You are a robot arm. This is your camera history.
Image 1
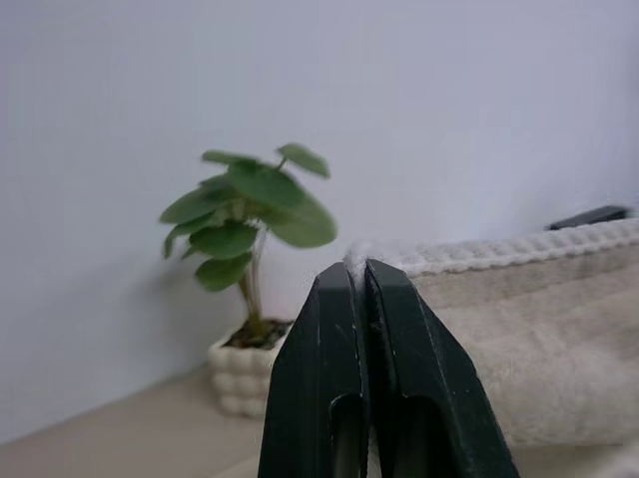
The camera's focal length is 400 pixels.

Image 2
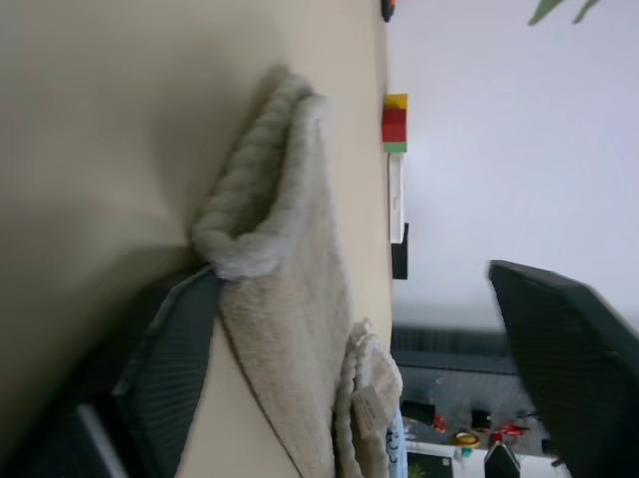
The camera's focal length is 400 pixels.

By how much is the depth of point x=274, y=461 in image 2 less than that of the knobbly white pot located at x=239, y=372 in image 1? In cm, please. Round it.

26 centimetres

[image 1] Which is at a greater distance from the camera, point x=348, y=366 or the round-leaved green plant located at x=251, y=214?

the round-leaved green plant located at x=251, y=214

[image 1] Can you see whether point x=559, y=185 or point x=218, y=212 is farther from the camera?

point x=559, y=185

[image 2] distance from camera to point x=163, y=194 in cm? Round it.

8 centimetres

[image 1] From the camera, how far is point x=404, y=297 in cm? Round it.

8 centimetres

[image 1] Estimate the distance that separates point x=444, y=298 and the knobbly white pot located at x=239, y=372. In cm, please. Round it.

35 centimetres

